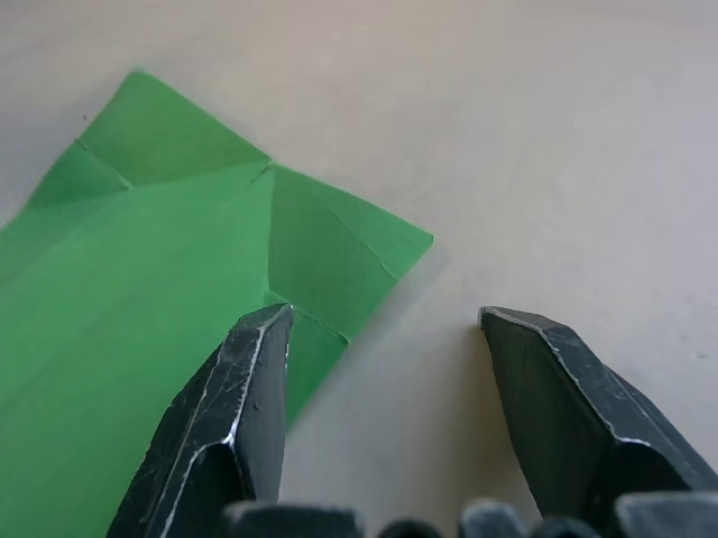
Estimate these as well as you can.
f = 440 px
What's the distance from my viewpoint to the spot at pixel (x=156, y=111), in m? 0.149 m.
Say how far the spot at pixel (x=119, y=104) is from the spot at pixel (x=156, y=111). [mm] 31 mm.
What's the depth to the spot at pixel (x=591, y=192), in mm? 118 mm.
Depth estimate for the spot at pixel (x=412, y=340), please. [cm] 10.8 cm.
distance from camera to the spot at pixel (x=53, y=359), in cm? 10.9 cm.
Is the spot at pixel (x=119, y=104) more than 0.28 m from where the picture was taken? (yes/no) No.
